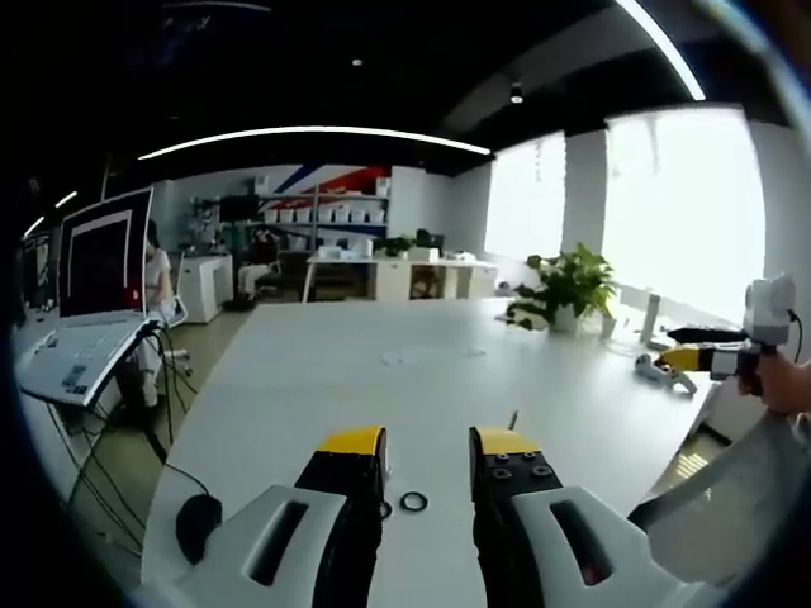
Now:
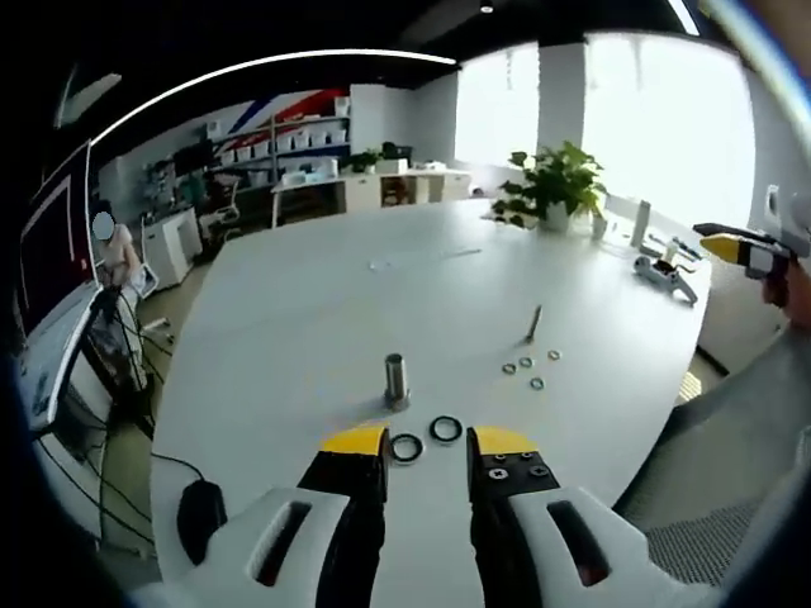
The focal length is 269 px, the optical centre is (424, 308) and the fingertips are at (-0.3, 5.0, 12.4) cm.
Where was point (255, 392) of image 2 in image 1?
[266, 444]
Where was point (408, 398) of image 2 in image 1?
[389, 473]
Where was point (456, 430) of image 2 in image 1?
[423, 502]
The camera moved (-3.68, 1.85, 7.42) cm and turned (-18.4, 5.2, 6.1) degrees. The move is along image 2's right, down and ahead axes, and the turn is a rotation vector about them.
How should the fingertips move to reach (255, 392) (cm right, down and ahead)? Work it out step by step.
Match in image 1: (266, 444)
Lens distortion: too large to triangulate
Depth ≈ 28.1 cm
Right of the camera ≈ -21.5 cm
Down from the camera ≈ 10.6 cm
Offset = (right, down, depth) - fingertips = (-21.5, 10.6, 28.1) - (-0.3, 5.0, 12.4) = (-21.2, 5.6, 15.7) cm
If I closed now, would that point be between the fingertips? no
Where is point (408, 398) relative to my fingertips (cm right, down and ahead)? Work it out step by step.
Match in image 1: (389, 473)
Lens distortion: too large to triangulate
Depth ≈ 28.2 cm
Right of the camera ≈ -1.7 cm
Down from the camera ≈ 9.8 cm
Offset = (right, down, depth) - fingertips = (-1.7, 9.8, 28.2) - (-0.3, 5.0, 12.4) = (-1.4, 4.8, 15.8) cm
If I closed now, would that point be between the fingertips? no
